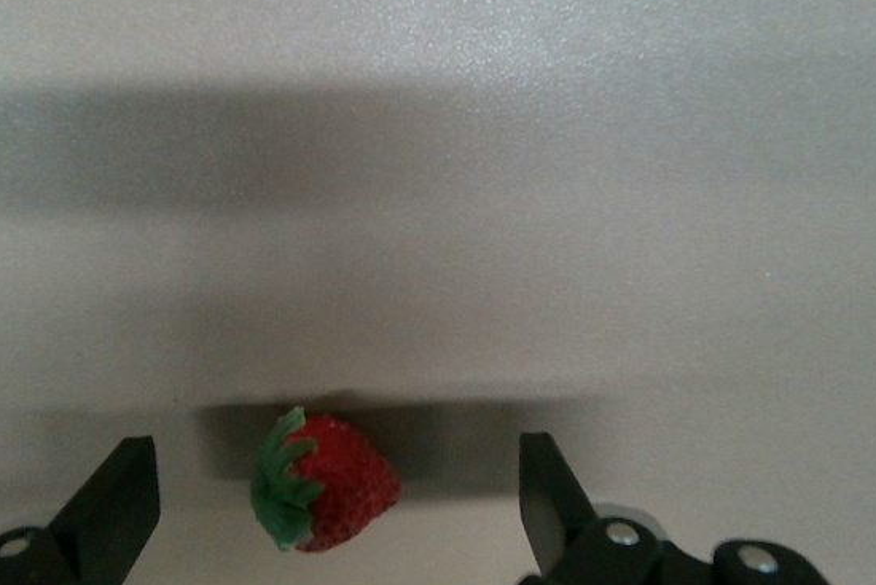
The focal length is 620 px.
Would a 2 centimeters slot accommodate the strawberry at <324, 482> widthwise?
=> no
